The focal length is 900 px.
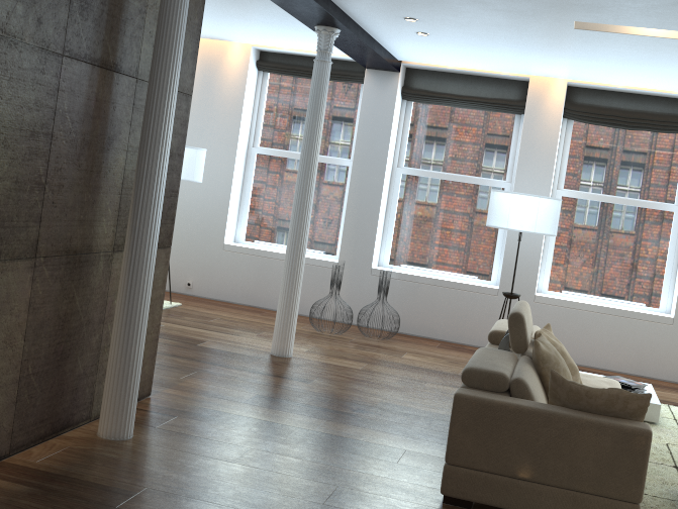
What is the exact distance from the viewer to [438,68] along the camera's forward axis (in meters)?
9.88

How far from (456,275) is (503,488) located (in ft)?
18.7

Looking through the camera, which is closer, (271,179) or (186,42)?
(186,42)

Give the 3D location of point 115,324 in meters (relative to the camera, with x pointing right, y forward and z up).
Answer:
(-1.23, 5.02, -0.39)

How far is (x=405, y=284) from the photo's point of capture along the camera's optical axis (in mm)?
10022

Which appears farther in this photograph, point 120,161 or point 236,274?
point 236,274

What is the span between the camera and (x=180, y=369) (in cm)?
692

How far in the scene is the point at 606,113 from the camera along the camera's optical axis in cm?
958

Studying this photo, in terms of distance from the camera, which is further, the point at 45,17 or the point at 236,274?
the point at 236,274

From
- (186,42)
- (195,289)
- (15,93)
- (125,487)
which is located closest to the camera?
(15,93)

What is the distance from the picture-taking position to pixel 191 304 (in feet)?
33.0

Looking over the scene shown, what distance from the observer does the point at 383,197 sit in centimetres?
1011

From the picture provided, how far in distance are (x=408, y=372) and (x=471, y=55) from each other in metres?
3.13

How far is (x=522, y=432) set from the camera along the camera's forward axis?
4.59 m

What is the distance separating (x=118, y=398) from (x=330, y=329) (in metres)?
4.78

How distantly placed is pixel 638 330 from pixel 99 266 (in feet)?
20.6

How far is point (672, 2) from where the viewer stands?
5.48 metres

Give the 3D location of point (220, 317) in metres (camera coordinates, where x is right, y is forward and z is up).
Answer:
(-1.23, 9.46, -0.66)

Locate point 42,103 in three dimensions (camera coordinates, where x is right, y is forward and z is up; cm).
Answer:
(-141, 430, 72)

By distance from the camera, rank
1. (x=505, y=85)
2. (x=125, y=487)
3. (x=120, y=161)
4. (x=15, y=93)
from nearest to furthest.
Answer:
(x=15, y=93)
(x=125, y=487)
(x=120, y=161)
(x=505, y=85)

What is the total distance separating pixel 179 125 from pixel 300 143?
16.2 feet

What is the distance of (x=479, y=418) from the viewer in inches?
183

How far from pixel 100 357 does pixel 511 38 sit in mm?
4347
